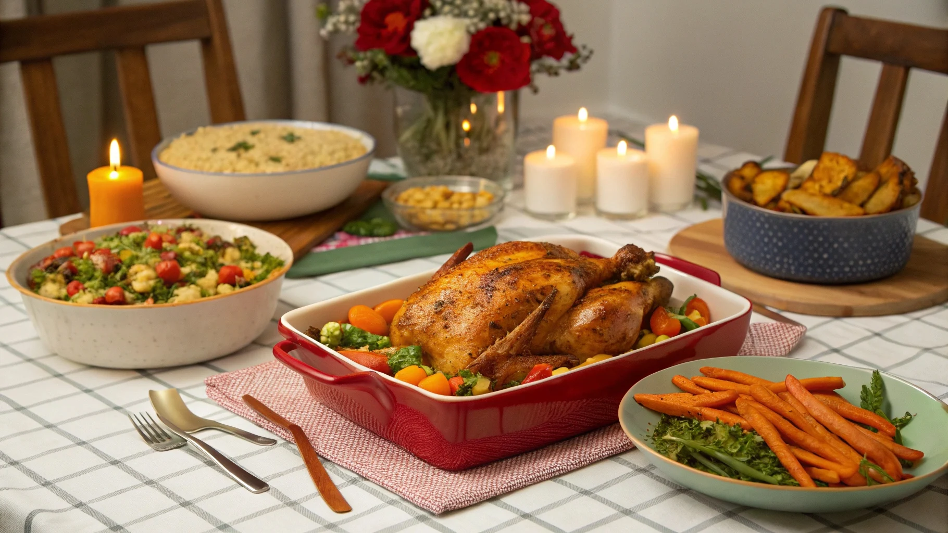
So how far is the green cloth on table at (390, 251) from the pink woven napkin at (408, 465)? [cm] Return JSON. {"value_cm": 47.7}
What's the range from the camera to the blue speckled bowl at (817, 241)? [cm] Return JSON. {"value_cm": 139.8}
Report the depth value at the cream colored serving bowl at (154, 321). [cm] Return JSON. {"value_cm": 122.5}
